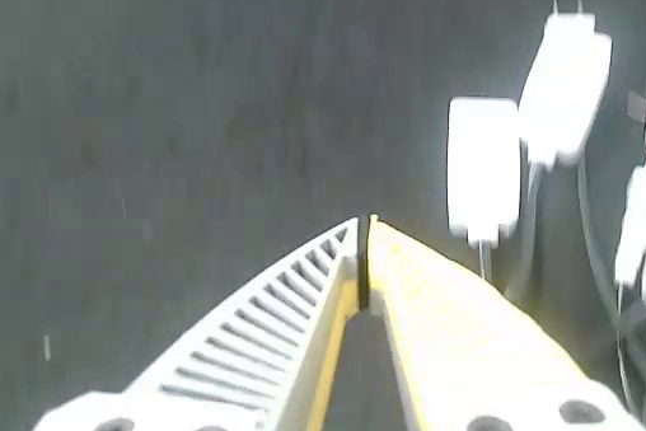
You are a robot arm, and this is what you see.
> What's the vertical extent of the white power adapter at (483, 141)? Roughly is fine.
20 mm.
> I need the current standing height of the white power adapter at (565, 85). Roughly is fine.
24 mm.
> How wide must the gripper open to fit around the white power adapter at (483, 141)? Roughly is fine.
29 mm.
